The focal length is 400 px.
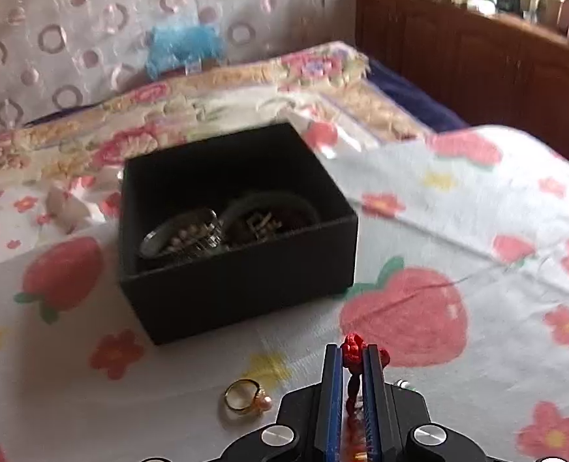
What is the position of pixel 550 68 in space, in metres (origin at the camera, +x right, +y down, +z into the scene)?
(0.860, -0.573, 1.049)

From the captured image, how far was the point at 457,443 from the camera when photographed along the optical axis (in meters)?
0.07

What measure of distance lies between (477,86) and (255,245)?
1.55 metres

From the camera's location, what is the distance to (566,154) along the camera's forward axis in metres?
1.10

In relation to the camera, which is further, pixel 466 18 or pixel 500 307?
pixel 466 18

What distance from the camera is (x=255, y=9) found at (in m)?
1.80

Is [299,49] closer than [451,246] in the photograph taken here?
No

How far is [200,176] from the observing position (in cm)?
28.9

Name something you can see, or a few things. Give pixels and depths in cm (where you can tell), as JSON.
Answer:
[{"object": "wooden cabinet", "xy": [549, 75], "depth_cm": 106.4}, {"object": "black jewelry box", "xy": [236, 231], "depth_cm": 25.9}, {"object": "red cord bracelet", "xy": [353, 355]}, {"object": "gold pearl ring", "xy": [243, 396]}]

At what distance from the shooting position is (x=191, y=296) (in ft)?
0.65

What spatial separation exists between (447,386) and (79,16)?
200.2 cm

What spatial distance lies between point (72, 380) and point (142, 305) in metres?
0.07

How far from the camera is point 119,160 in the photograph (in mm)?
937

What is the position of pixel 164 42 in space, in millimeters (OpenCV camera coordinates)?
(-612, -915, 1750)

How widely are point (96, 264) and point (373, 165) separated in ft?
0.79

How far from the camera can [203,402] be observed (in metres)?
0.19

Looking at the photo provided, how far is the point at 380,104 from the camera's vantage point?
1071 mm
